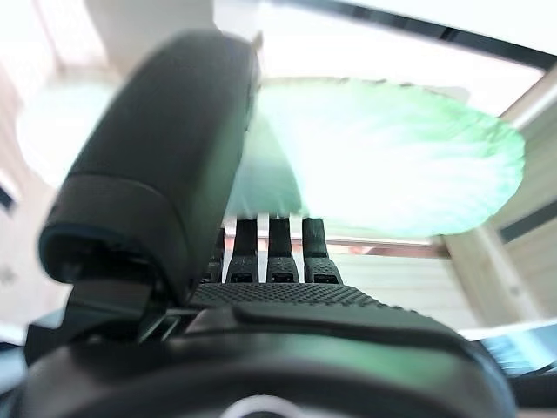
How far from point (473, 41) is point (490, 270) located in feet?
0.54

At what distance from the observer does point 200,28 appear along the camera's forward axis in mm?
143

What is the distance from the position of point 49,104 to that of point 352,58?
168 millimetres

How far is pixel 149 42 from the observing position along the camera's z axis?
150 mm

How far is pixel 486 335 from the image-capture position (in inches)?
8.05

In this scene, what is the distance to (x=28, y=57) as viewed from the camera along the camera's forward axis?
143 mm

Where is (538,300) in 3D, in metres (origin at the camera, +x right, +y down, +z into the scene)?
(0.194, 0.063, 0.178)

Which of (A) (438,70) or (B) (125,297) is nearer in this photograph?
(B) (125,297)

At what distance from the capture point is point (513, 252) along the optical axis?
0.632 ft

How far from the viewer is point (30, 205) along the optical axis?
0.17 meters

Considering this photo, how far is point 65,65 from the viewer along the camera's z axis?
0.518ft

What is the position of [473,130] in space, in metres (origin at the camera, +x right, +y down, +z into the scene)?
(0.102, -0.037, 0.125)

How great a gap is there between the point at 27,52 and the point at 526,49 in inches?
11.31

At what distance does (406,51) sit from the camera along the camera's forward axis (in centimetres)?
15.6

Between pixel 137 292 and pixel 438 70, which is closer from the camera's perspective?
pixel 137 292

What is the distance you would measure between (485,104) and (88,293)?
9.86 inches

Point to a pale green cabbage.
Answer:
(401, 166)
